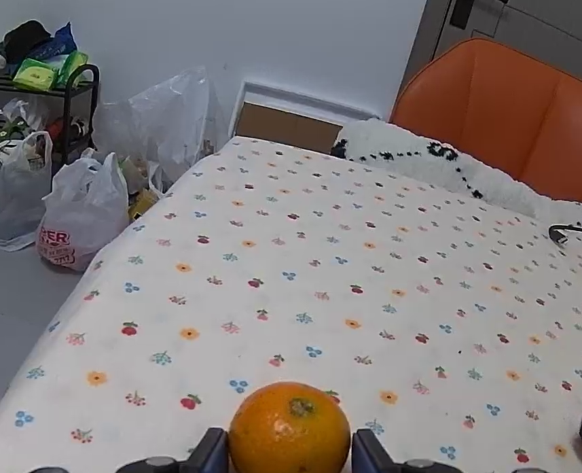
camera depth of the spot at [501, 275]: 33.7cm
camera depth of the flowered tablecloth near [368, 275]: 29.2cm
camera depth of the spot at [80, 245]: 134.4cm
camera depth of the spot at [20, 1]: 152.2cm
camera depth of the spot at [70, 122]: 152.2cm
